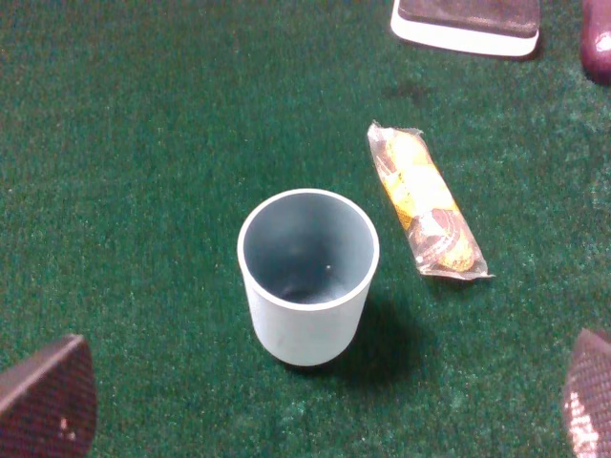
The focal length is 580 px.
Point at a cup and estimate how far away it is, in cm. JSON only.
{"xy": [308, 245], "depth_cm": 35.4}
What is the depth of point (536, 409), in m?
0.360
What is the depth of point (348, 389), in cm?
36.3
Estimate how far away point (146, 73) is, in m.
0.500
